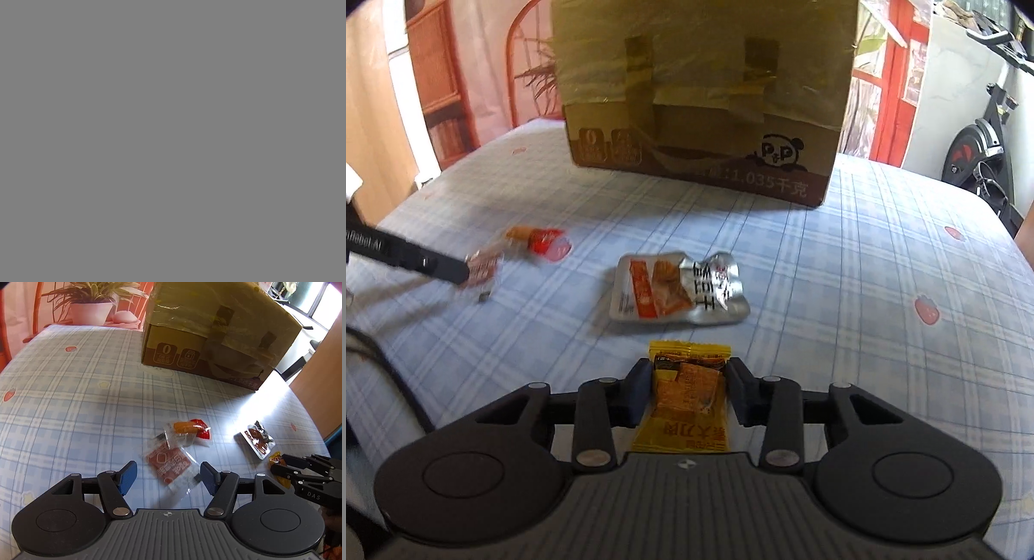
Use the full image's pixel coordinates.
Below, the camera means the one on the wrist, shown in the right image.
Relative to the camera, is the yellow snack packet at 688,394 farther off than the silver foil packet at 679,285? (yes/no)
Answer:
No
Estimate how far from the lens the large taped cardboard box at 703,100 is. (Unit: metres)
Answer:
0.246 m or so.
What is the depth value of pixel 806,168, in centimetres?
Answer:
Its depth is about 25.9 cm.
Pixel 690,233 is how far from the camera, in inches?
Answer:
Estimated at 10.1 in.
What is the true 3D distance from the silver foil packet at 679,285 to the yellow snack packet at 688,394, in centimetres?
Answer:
Around 8.9 cm, point to point.
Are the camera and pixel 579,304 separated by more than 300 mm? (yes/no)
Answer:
No
